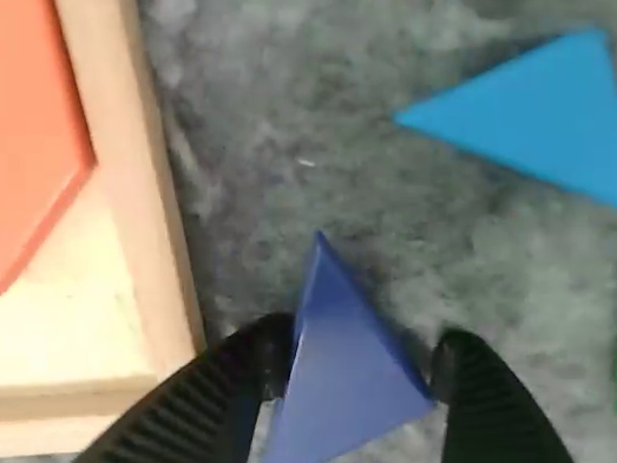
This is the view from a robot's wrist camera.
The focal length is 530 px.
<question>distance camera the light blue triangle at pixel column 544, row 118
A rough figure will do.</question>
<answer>Around 9 cm.</answer>
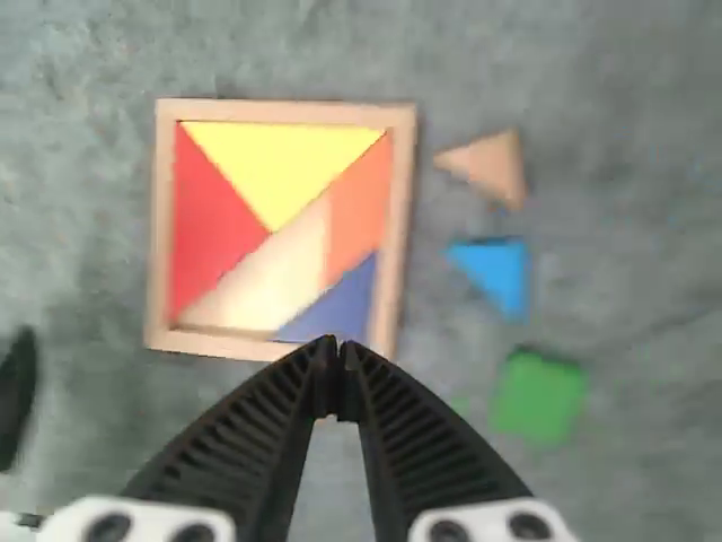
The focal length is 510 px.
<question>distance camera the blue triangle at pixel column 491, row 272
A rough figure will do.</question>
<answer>Around 23 cm.</answer>
